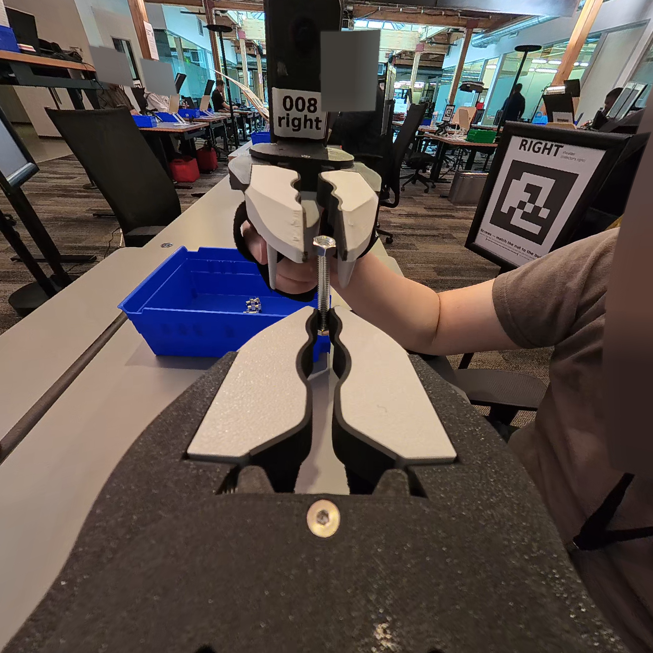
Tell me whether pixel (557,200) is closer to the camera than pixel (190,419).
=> No.
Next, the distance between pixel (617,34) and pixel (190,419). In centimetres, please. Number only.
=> 827.5
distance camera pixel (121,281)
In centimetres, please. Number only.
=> 61.4
